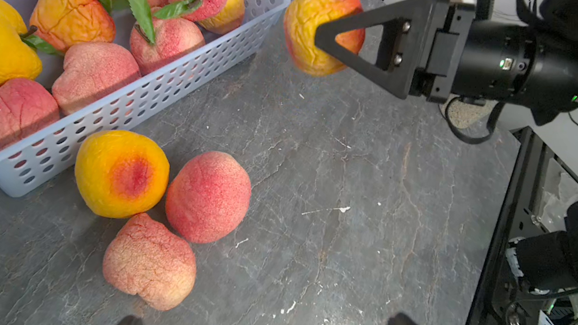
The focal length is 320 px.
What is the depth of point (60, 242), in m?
0.255
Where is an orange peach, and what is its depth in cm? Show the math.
Pixel: (148, 258)
Edge pixels: (114, 239), (190, 290)
Apparent span = √((190 - 114)² + (290 - 239)²) = 92 px
Actual span ≈ 6.5 cm
Distance from the camera = focal length × actual span / apparent span = 320 × 6.5 / 92 = 22.6 cm
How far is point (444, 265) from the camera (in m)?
0.399
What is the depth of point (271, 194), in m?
0.347
